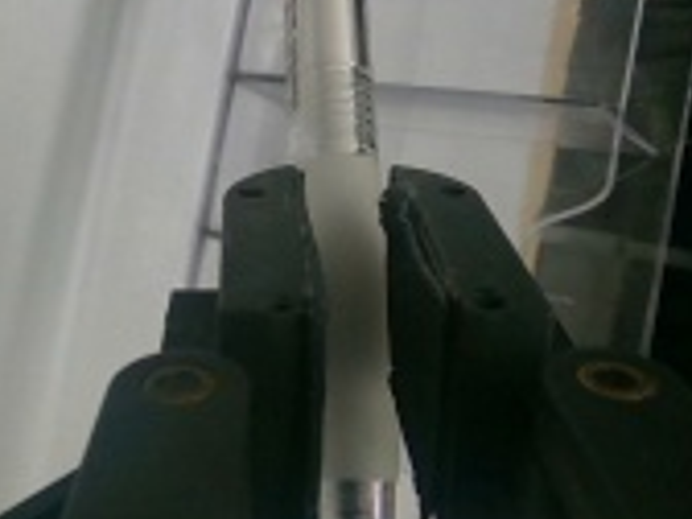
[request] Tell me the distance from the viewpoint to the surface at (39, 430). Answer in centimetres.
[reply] 19.4 cm.
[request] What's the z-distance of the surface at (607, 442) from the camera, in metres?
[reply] 0.065 m.
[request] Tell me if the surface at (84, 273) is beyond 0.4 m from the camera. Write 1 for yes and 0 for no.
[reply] 0
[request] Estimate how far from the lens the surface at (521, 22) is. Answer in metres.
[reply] 0.189 m.
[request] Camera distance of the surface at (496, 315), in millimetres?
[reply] 74 mm.
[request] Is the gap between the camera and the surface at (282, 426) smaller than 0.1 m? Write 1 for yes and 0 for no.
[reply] 1
